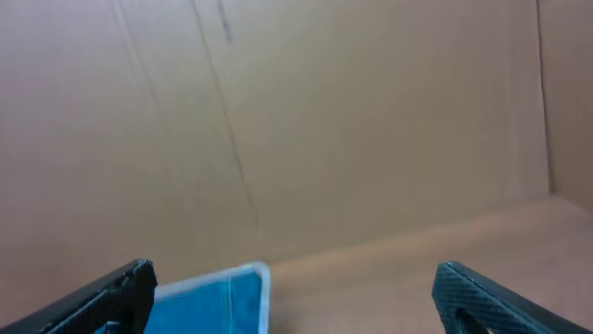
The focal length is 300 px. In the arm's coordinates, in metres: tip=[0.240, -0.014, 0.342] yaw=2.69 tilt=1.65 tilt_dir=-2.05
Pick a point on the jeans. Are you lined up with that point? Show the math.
Jeans: at (214, 306)
Where the gripper would land, going straight down: below the image
Error right in the image ≈ -0.181 m
Error up in the image ≈ 0.259 m
Image right, in the arm's axes = (cos(yaw), sin(yaw)) = (cos(2.69), sin(2.69)) = (-0.900, 0.436)
Image up, in the arm's axes = (-sin(yaw), cos(yaw)) = (-0.436, -0.900)
Move = error right × image right + error up × image up = -0.181 × (-0.900, 0.436) + 0.259 × (-0.436, -0.900) = (0.050, -0.312) m
Goal = tip + move = (0.240, -0.014) + (0.050, -0.312) = (0.290, -0.326) m
Distance to move = √(0.050² + (-0.312)²) = 0.316 m
Lined up (within 0.02 m)? 0.316 ≥ 0.02, so no
